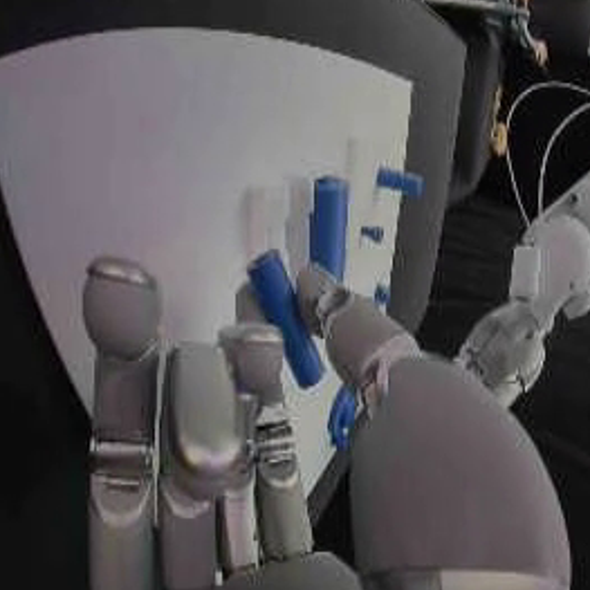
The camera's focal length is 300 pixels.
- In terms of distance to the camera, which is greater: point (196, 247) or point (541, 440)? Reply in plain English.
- Point (541, 440) is deeper.
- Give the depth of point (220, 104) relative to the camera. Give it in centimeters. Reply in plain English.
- It's about 13.8 cm away.
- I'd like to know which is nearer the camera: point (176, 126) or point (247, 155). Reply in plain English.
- Point (176, 126), I think.
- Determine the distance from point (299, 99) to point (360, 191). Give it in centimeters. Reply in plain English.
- It comes to 10.8 cm.
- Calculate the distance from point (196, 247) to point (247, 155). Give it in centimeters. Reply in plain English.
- Roughly 4.9 cm in a straight line.
